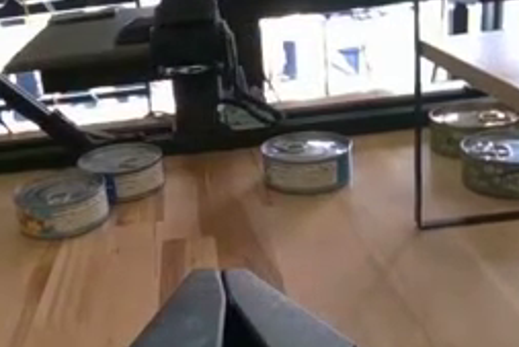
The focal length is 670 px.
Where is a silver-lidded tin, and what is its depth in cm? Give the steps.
Location: (304, 157)
Edge pixels: (263, 163), (349, 163)
Apparent span = 349 - 263 = 86 px
Physical span ≈ 7.8 cm
Distance from the camera = focal length · physical span / apparent span = 670 · 7.8 / 86 = 60.8 cm
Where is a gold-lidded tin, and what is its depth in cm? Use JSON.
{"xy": [464, 118], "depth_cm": 65.5}
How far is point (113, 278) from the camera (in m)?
0.51
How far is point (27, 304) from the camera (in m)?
0.48
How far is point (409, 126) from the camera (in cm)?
75.2
